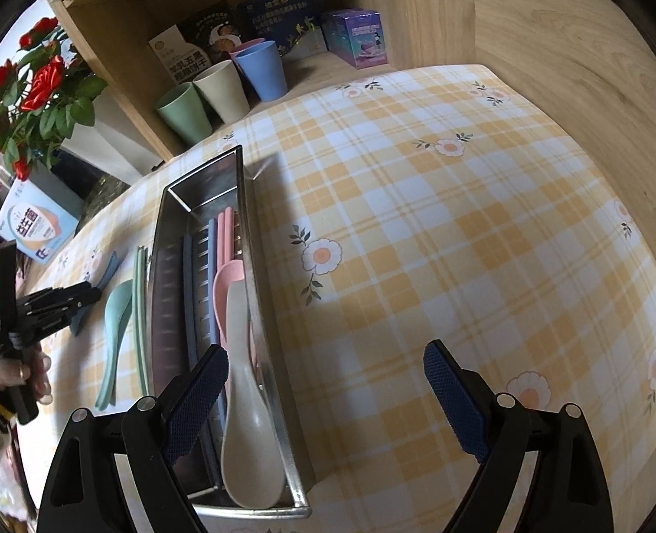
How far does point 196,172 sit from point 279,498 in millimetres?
270

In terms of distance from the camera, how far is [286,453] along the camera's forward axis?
0.10 metres

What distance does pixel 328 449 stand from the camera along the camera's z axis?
0.439ft

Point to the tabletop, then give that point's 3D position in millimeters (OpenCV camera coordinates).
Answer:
(415, 232), at (64, -25, 190)

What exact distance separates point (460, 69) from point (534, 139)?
0.617 feet

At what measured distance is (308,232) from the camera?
0.21 m

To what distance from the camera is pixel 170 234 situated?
0.22 metres

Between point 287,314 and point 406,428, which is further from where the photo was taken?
point 287,314

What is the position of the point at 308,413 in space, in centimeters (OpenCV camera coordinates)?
(-1.2, 9.0, 14.8)

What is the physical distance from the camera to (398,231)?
0.19 metres

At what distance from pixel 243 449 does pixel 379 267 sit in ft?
0.47

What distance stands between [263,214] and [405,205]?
12.2 cm

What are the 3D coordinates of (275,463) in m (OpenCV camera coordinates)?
(-0.026, 0.097, 0.104)

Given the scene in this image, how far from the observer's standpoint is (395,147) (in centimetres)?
23.8

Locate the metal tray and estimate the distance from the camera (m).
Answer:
[241, 189], 0.193 m

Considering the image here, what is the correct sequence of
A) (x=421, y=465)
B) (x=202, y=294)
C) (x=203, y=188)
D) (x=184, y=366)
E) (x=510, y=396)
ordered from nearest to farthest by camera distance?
(x=510, y=396), (x=421, y=465), (x=184, y=366), (x=202, y=294), (x=203, y=188)

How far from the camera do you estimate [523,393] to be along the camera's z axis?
120 millimetres

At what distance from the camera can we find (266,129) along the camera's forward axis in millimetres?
306

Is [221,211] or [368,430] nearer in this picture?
[368,430]
